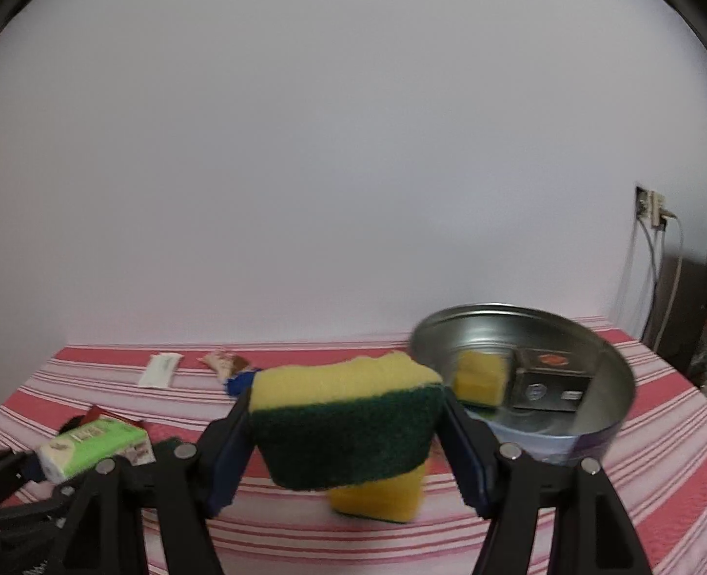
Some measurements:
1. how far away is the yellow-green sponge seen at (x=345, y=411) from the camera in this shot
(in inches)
3.5 in
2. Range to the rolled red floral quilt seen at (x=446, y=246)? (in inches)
not visible
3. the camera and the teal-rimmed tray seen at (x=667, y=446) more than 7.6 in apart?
no teal-rimmed tray visible
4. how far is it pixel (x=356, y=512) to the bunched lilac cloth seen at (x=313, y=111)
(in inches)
can't see any bunched lilac cloth
